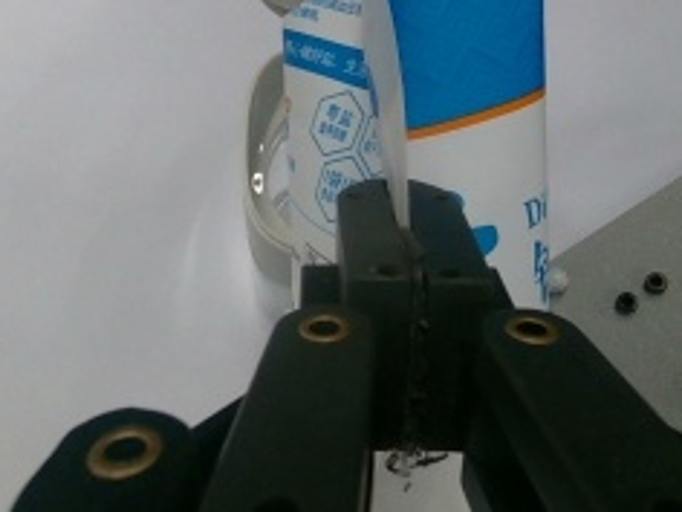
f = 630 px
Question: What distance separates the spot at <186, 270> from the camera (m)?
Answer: Approximately 0.281m

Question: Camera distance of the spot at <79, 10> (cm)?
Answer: Approximately 32.2cm

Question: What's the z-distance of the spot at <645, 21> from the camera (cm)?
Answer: Approximately 35.0cm

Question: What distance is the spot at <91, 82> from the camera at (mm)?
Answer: Approximately 309mm

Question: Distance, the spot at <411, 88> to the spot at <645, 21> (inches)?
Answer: Approximately 11.5in

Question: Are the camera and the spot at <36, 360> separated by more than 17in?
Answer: Nope

